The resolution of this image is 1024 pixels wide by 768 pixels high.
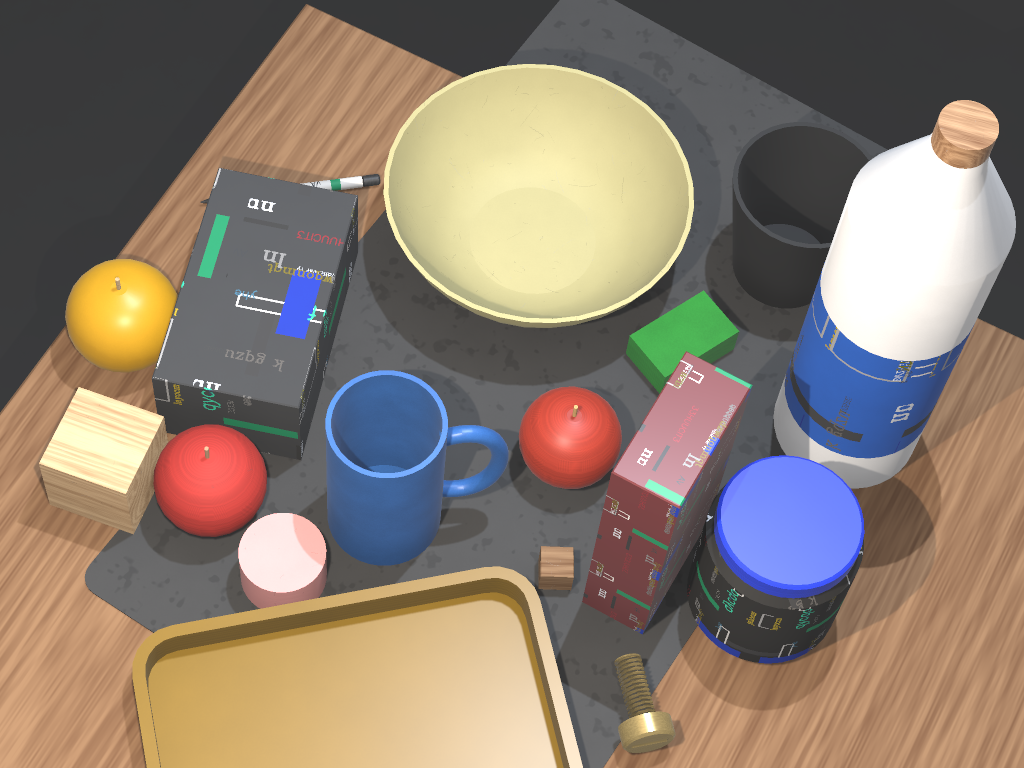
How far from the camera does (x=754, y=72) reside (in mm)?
2256

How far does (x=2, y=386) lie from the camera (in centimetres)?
202.7

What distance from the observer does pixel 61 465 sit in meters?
1.25

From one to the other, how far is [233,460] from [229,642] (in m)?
0.10

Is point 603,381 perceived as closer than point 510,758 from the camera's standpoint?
No

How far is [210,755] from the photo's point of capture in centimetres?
122.5

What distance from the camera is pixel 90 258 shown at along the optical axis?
6.888 feet

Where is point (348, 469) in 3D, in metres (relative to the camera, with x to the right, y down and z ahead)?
(-0.088, 0.046, 1.197)

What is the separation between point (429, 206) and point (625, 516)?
0.998 ft

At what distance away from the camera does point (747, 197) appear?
1379 mm

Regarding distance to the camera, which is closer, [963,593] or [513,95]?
[963,593]

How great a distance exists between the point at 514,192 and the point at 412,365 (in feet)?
0.46

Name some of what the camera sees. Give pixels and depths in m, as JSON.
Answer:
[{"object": "cup", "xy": [791, 204], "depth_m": 1.404}, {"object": "block", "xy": [104, 460], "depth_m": 1.253}]

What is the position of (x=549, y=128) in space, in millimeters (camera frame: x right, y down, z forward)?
(24, -163, 1418)

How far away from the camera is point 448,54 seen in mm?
2243

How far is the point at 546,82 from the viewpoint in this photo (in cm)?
140.3

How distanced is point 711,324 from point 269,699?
354mm

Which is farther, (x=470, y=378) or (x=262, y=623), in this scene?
(x=470, y=378)
